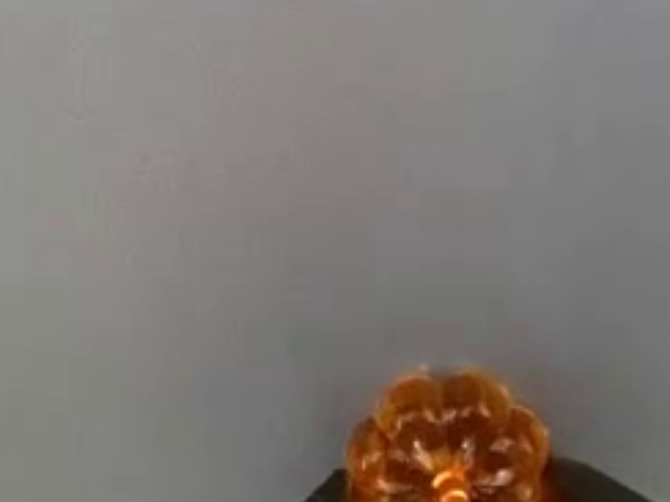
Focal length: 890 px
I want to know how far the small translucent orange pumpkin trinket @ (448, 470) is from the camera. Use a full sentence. Seen from the camera, the small translucent orange pumpkin trinket @ (448, 470) lies at a depth of 9.3cm.
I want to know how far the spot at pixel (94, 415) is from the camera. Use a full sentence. Seen from the camera, the spot at pixel (94, 415) lies at a depth of 10.6cm.
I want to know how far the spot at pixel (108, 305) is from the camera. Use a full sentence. Seen from the camera, the spot at pixel (108, 305) lies at a depth of 10.5cm.
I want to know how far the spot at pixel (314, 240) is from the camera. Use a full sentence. Seen from the camera, the spot at pixel (314, 240) lies at a depth of 10.3cm.
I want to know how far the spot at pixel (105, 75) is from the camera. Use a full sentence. Seen from the camera, the spot at pixel (105, 75) lies at a depth of 10.3cm.
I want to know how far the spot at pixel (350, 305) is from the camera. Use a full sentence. Seen from the camera, the spot at pixel (350, 305) lies at a depth of 10.4cm.
